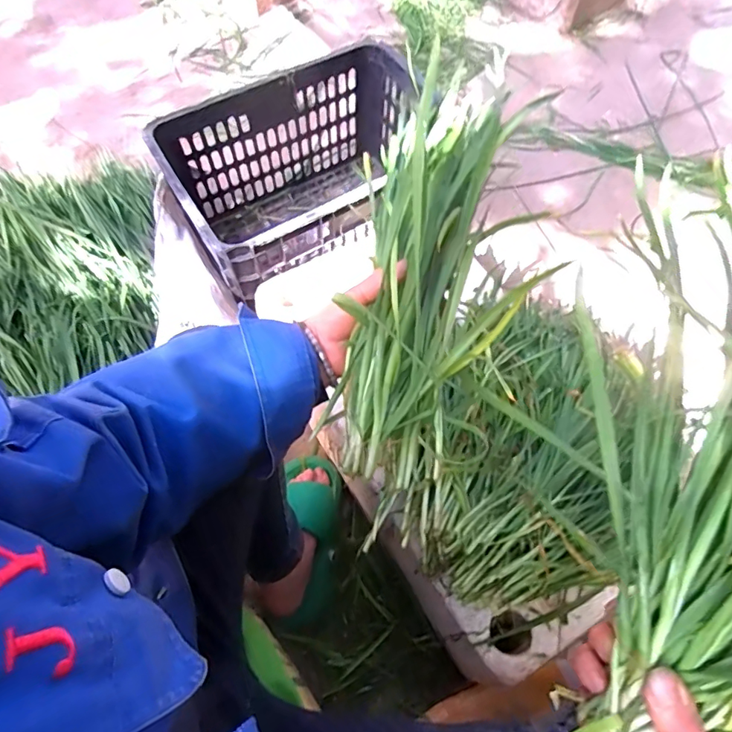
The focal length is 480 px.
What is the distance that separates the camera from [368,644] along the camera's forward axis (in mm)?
681

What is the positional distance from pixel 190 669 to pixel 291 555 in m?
0.403

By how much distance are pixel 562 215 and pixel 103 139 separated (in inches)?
42.61

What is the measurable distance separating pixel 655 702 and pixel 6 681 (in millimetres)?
295

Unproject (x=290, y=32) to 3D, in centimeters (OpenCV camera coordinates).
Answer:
(-21.1, -92.1, 138.4)

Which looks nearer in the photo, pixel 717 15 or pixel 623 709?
pixel 623 709

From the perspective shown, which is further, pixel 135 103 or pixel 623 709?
pixel 135 103

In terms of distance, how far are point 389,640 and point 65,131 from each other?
130.9 cm

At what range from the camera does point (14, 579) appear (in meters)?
0.181

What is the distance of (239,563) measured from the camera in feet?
1.545

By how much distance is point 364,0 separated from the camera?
1469 mm

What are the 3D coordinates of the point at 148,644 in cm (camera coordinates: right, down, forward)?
(-10.4, 13.3, 21.9)

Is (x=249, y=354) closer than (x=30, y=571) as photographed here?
No

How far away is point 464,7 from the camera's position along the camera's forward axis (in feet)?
4.680

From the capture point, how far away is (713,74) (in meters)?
1.323

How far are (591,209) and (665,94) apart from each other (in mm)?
456

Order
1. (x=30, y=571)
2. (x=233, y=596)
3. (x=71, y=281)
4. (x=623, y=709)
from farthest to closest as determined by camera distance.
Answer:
(x=71, y=281) → (x=233, y=596) → (x=623, y=709) → (x=30, y=571)

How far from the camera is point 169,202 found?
886 millimetres

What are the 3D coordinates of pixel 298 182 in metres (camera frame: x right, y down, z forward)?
(-0.152, -0.408, 1.098)

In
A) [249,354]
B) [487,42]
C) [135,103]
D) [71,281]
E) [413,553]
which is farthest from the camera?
[487,42]

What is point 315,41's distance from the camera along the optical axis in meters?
1.431

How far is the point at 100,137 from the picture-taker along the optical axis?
1165 millimetres

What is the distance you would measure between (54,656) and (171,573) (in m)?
0.220
